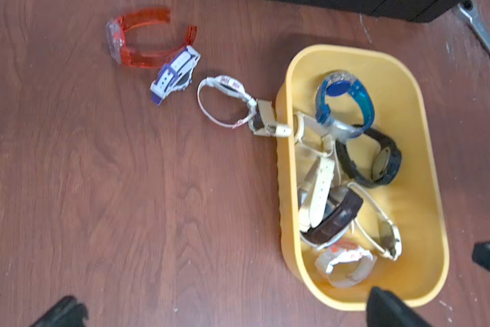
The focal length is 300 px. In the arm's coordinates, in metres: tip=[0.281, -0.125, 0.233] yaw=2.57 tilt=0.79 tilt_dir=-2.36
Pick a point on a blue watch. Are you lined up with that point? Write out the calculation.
Blue watch: pixel (341, 83)
Where the gripper would land if it went straight down: (182, 250)
Offset right in the picture ~ 0.182 m
Offset up in the picture ~ 0.180 m
Picture right, in the arm's axes = (cos(yaw), sin(yaw)) = (cos(2.57), sin(2.57)) = (-0.841, 0.541)
Picture up, in the arm's axes = (-sin(yaw), cos(yaw)) = (-0.541, -0.841)
Move = offset right * picture right + offset up * picture up = 0.182 * (-0.841, 0.541) + 0.180 * (-0.541, -0.841) = (-0.250, -0.053) m
New position = tip + move = (0.281, -0.125) + (-0.250, -0.053) = (0.031, -0.178) m
Length of the move = sqrt((-0.250)**2 + (-0.053)**2) = 0.256 m
Lined up (within 0.02 m)? 0.256 >= 0.02, so no
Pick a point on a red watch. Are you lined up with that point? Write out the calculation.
Red watch: pixel (127, 55)
Where the gripper would land if it went straight down: (182, 250)
Offset right in the picture ~ -0.069 m
Offset up in the picture ~ 0.187 m
Picture right, in the arm's axes = (cos(yaw), sin(yaw)) = (cos(2.57), sin(2.57)) = (-0.841, 0.541)
Picture up, in the arm's axes = (-sin(yaw), cos(yaw)) = (-0.541, -0.841)
Move = offset right * picture right + offset up * picture up = -0.069 * (-0.841, 0.541) + 0.187 * (-0.541, -0.841) = (-0.043, -0.195) m
New position = tip + move = (0.281, -0.125) + (-0.043, -0.195) = (0.238, -0.320) m
Length of the move = sqrt((-0.043)**2 + (-0.195)**2) = 0.200 m
Lined up (within 0.02 m)? 0.200 >= 0.02, so no
